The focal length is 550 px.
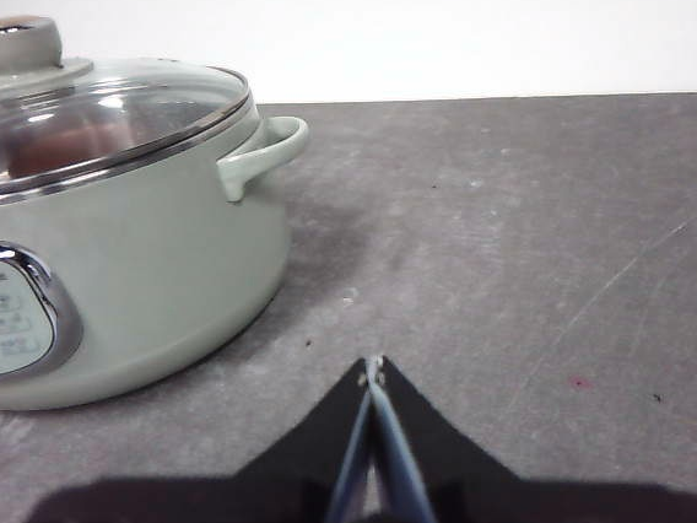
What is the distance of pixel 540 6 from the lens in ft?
2.200

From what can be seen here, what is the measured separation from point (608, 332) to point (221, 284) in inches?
8.89

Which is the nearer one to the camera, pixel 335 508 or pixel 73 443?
pixel 335 508

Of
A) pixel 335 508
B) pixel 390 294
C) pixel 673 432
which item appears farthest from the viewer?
pixel 390 294

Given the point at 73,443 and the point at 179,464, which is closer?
the point at 179,464

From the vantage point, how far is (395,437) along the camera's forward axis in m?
0.094

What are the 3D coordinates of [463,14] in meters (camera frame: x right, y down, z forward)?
(0.146, -0.315, 0.703)

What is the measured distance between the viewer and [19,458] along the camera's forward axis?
0.984ft

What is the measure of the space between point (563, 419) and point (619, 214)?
229 millimetres

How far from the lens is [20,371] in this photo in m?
0.275

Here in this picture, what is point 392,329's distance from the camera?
1.149 ft

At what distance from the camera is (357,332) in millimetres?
353

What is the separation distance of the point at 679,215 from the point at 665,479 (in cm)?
25.6

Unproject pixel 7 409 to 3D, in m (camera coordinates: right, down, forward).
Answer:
(-0.183, 0.080, 0.307)

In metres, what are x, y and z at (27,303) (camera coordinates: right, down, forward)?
(-0.146, 0.019, 0.259)

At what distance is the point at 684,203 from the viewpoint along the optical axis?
435 mm

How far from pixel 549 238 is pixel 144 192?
0.957ft

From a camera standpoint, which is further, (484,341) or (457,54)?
(457,54)

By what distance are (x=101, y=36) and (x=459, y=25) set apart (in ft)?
1.804

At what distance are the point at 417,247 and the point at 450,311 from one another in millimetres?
89

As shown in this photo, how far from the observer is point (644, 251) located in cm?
38.6

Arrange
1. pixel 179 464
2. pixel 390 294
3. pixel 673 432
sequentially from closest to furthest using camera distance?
pixel 673 432 → pixel 179 464 → pixel 390 294

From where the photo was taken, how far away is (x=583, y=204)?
455 mm
